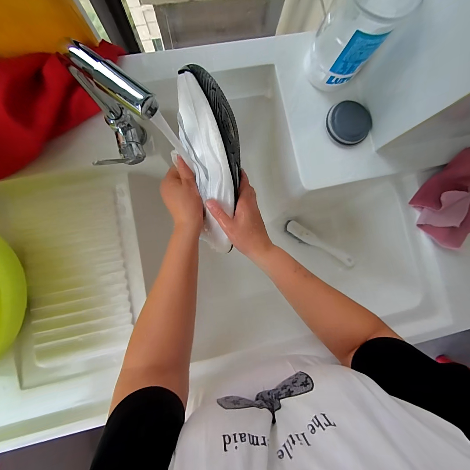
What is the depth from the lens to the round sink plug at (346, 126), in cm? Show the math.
Edges: (325, 123), (372, 123)
Actual size across the line of sight: about 8.5 cm
Apparent size = 372 - 325 = 47 px
Focal length: about 230 px
Depth = focal length * actual size / apparent size = 230 * 8.5 / 47 = 41.6 cm
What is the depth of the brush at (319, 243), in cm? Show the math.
Edges: (286, 223), (353, 265)
Actual size across the line of sight: about 22.1 cm
Apparent size = sqrt((353 - 286)^2 + (265 - 223)^2) = 79 px
Depth = focal length * actual size / apparent size = 230 * 22.1 / 79 = 64.3 cm
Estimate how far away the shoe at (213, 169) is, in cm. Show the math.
Edges: (189, 64), (231, 249)
Actual size across the line of sight: about 29.6 cm
Apparent size = sqrt((231 - 189)^2 + (249 - 64)^2) = 190 px
Depth = focal length * actual size / apparent size = 230 * 29.6 / 190 = 35.8 cm
